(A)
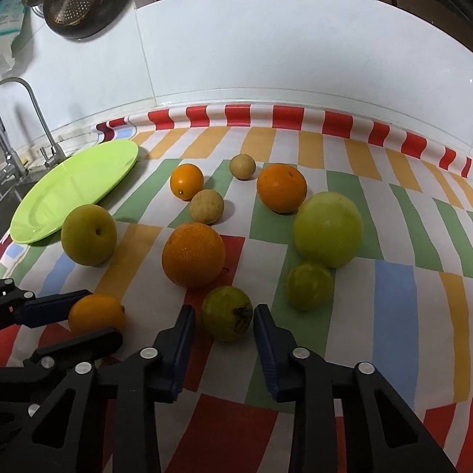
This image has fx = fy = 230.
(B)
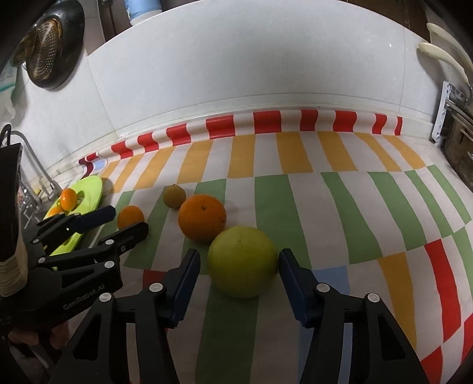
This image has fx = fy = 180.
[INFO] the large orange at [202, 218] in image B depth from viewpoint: 0.141 m.
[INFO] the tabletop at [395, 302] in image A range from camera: 0.118 m.
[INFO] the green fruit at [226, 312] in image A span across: 0.027 m.
